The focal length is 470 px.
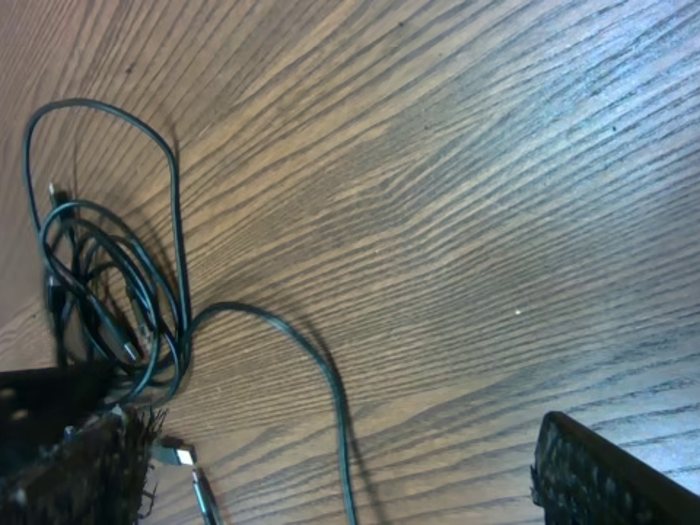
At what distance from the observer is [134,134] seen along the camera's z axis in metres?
0.29

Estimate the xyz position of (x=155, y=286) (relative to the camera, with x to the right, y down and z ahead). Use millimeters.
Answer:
(-126, 16, 306)

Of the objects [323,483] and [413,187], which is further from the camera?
[323,483]

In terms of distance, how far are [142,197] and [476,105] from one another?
8.56 inches

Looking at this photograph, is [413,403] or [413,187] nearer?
[413,187]

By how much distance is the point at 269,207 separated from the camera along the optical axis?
238 millimetres

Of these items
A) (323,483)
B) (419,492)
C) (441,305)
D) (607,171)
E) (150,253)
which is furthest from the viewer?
(150,253)

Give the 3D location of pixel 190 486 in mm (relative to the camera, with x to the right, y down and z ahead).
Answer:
(-115, 162, 341)

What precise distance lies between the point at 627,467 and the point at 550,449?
0.02 m

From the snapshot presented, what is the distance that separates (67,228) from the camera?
13.73 inches

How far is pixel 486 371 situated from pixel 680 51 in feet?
0.41

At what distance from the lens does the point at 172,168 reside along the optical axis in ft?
0.89

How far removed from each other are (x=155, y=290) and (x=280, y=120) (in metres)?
0.15

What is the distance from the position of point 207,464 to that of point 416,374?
18.9 cm

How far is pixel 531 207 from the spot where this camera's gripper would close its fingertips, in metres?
0.11

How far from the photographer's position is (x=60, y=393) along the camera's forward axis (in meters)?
0.30

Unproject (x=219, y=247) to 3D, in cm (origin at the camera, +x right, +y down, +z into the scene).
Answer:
(-7.3, -0.9, 26.5)

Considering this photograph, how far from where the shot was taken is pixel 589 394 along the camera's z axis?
0.556 feet

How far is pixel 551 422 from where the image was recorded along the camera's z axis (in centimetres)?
8.8

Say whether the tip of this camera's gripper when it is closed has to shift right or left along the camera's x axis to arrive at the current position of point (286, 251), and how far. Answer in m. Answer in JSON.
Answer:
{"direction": "left", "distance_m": 0.032}

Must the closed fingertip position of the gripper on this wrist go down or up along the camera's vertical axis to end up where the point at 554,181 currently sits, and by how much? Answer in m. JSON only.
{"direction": "up", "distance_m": 0.062}

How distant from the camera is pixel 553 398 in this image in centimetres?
17.8

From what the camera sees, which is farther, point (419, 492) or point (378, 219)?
point (419, 492)

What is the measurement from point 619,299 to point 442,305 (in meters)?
0.06

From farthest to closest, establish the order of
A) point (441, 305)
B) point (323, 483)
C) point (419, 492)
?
point (323, 483) > point (419, 492) > point (441, 305)

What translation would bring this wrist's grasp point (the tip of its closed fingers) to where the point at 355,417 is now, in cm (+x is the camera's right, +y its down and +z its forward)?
(0.3, 4.3, 14.1)

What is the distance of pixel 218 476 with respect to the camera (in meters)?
0.32
